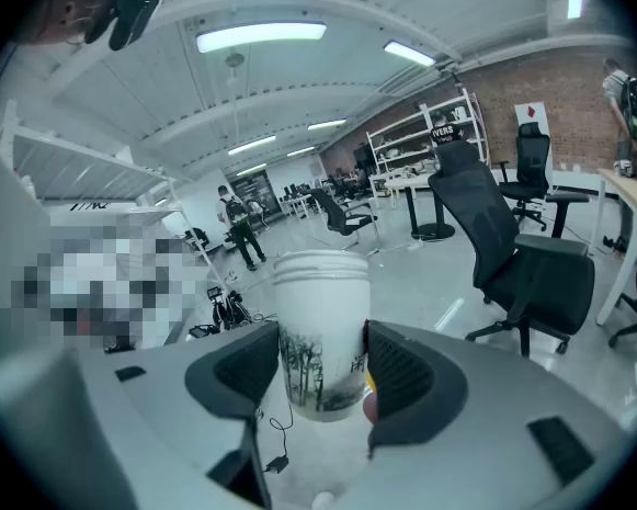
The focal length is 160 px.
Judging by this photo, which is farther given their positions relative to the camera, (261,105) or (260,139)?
(260,139)

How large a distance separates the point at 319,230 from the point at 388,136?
3.676 meters

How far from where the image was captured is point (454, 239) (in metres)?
1.576

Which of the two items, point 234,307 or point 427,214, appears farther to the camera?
point 427,214

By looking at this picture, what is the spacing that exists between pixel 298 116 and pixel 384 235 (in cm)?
382.1

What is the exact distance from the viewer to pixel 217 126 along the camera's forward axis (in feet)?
8.115

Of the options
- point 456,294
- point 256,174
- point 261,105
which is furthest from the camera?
point 256,174

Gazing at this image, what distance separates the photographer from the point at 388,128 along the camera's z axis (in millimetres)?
3661

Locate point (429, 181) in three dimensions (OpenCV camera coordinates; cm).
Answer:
(53.1, -34.6, 65.2)

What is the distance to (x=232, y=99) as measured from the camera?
6.201 feet

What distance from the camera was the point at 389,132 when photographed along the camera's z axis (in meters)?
3.921

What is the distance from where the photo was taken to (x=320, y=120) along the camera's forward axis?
4111mm

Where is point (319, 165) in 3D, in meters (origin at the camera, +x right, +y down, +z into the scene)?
(0.032, -3.591, 6.038)

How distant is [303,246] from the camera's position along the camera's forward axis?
3152mm

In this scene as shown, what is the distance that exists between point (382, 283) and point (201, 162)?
16.747 feet

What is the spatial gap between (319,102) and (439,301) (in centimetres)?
453.8

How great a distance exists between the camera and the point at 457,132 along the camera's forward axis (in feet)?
6.457
